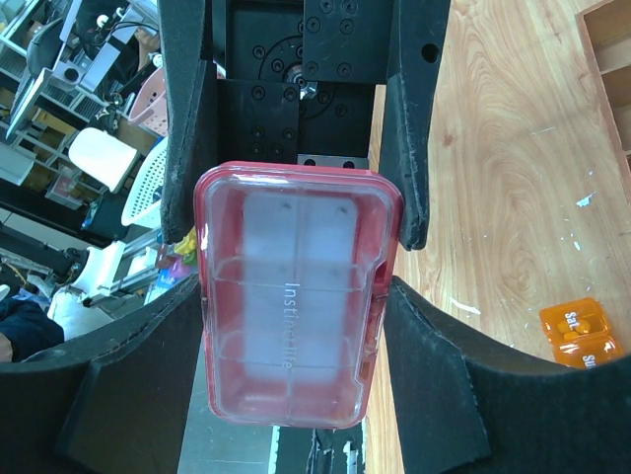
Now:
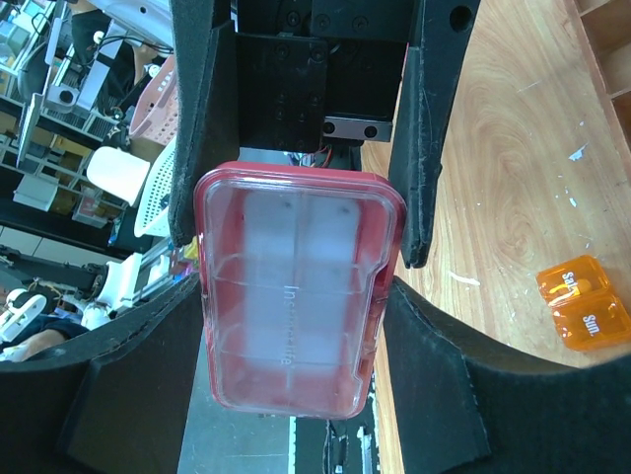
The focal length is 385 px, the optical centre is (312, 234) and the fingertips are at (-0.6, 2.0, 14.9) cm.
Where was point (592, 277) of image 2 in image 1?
[592, 319]
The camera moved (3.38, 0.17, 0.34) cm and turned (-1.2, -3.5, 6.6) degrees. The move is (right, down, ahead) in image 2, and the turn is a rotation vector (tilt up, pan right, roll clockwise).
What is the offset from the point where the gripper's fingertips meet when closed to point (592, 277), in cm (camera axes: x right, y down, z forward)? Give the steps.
Match in image 1: (592, 319)
Lens distortion: small
Without the rotation = (592, 319) rotated by (1.2, 3.5, -6.6) degrees = (637, 279)
Shift in x = 637 − 592 = 45 px
Pixels from centre = 637 − 312 = 325 px
Depth = (focal length × move right − pixels from centre × move ahead) ÷ shift = (385 × 3.38 − 325 × 0.34) ÷ 45 = (1301.3 − 110.5) ÷ 45 = 1190.8 ÷ 45 = 26.5 cm
Right of the camera ≈ 19.5 cm
Down from the camera ≈ 3.0 cm
From the fingertips = (right, down, depth) − fingertips = (19.5, 3.0, 26.5) − (-0.6, 2.0, 14.9) = (20.1, 1.0, 11.6) cm
Between the fingers? no
